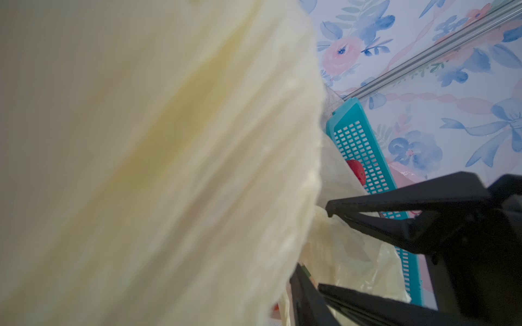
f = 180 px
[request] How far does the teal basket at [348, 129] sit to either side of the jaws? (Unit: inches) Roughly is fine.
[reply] Best guess: 9 in right.
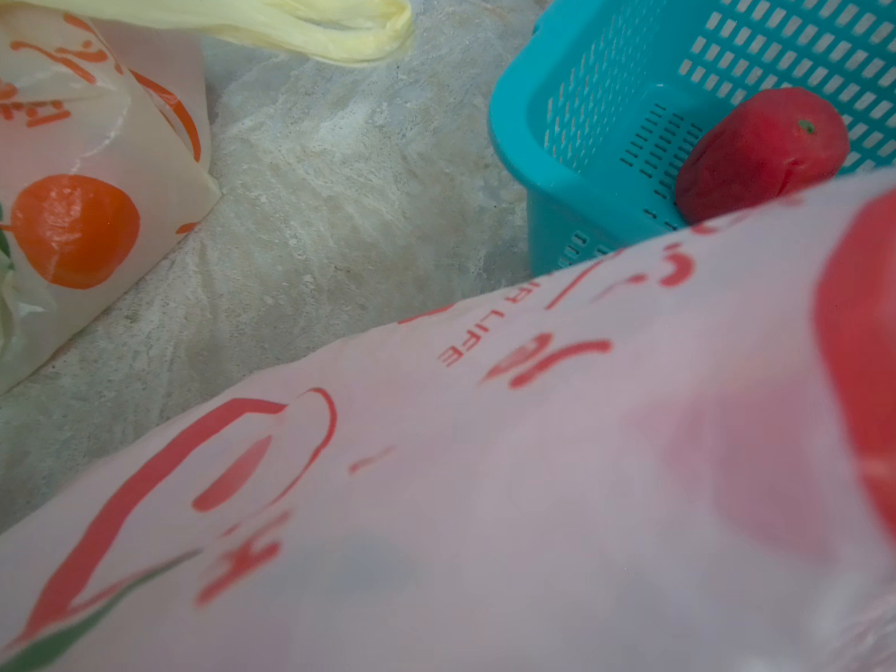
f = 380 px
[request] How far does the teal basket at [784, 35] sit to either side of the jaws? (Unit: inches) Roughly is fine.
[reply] Best guess: 8 in right.
